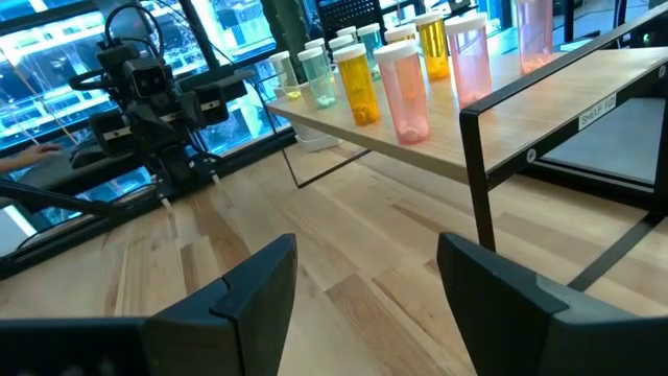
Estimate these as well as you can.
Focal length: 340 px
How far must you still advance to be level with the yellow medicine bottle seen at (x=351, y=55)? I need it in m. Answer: 0.181
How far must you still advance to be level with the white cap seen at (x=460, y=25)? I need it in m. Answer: 0.139
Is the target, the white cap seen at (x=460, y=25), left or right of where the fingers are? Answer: right
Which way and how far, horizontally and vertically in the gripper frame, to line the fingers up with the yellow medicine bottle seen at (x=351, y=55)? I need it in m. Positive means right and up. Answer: -0.003, 0.060
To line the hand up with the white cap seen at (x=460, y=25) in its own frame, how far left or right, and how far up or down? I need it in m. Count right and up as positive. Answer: 0.064, 0.077
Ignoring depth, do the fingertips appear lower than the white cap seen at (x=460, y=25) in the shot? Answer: yes
